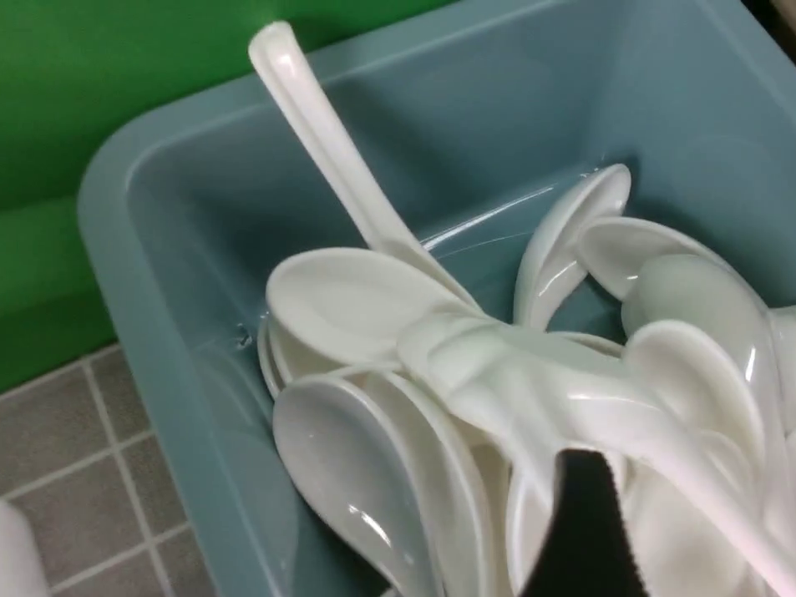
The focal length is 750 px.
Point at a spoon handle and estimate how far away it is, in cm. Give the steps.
Location: (276, 55)
Edges: (259, 31), (418, 268)
Size in pixels = √((418 - 259)² + (268 - 31)²) = 285 px
Actual size ≈ 8.7 cm
Distance = focal length · actual size / size in pixels = 750 · 8.7 / 285 = 22.9 cm
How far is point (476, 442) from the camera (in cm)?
22.6
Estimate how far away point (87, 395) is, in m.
0.285
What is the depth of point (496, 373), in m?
0.197
